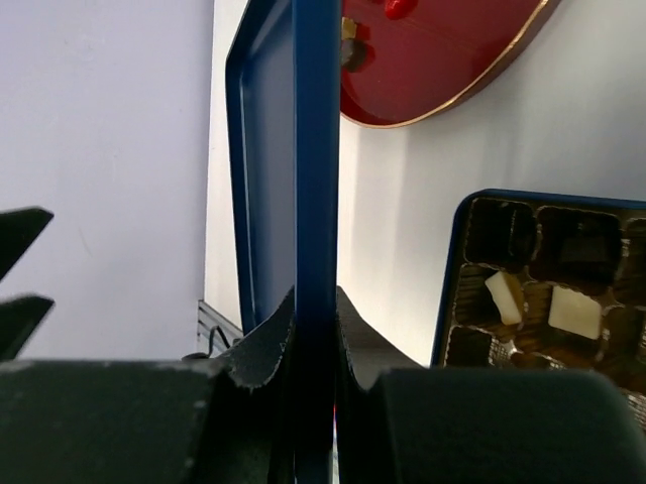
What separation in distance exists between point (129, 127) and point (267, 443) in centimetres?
80.5

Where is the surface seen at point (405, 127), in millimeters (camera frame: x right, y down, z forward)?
(74, -105, 363)

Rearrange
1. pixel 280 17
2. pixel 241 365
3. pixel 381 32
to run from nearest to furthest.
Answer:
pixel 241 365
pixel 280 17
pixel 381 32

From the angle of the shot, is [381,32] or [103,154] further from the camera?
[103,154]

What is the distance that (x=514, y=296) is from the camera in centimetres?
25.7

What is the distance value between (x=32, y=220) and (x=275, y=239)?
17.7cm

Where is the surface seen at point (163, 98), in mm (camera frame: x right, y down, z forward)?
(-314, -279, 763)

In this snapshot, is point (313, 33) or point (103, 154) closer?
point (313, 33)

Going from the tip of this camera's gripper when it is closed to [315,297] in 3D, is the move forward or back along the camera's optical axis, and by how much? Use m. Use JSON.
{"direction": "back", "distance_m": 0.045}

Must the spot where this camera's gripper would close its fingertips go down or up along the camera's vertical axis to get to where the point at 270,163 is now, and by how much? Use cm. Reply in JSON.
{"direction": "up", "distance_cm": 6.1}

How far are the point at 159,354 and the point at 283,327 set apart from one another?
831 mm

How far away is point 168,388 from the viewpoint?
3.3 centimetres

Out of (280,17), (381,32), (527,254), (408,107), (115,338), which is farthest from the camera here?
(115,338)

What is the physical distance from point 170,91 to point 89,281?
397 mm

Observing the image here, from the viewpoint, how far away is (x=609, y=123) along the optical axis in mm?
231

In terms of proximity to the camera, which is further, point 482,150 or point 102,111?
point 102,111

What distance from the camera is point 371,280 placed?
40.4 centimetres

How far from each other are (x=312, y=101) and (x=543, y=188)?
0.743 ft

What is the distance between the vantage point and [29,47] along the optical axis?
638 mm

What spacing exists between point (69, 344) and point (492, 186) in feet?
2.551

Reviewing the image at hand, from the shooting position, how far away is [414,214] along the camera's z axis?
1.170 feet

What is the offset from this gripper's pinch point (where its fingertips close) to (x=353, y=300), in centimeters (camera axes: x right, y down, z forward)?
(3.4, 4.6, 27.9)

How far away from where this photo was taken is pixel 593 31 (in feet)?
0.780

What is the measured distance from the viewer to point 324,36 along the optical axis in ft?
0.293

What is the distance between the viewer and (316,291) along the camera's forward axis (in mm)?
104

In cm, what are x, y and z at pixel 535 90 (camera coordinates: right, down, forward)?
(14.3, -10.3, 26.6)

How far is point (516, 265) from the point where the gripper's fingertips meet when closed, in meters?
0.146
